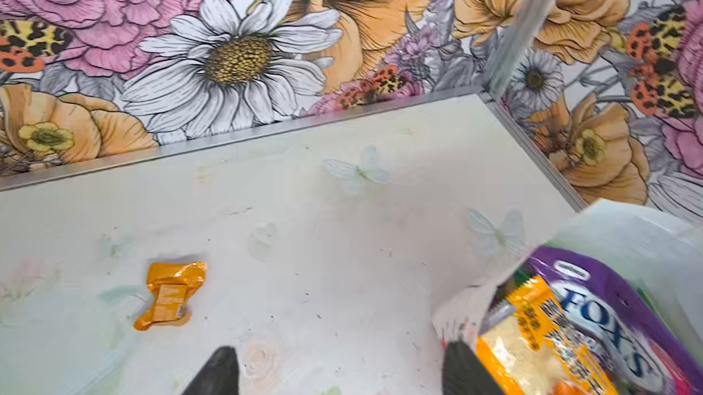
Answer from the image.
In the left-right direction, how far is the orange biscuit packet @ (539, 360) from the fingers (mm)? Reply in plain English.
I'd say 141 mm to the right.
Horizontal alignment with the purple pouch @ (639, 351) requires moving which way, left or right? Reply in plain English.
The answer is right.
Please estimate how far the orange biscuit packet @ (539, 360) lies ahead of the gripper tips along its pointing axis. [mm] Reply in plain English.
123 mm more.
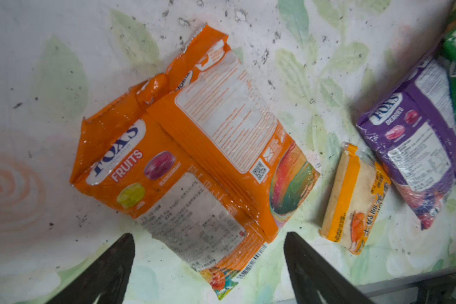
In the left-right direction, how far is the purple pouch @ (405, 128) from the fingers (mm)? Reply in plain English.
I'd say 199 mm to the right.
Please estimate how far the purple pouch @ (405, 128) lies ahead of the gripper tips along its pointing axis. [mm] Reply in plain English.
102 mm more.
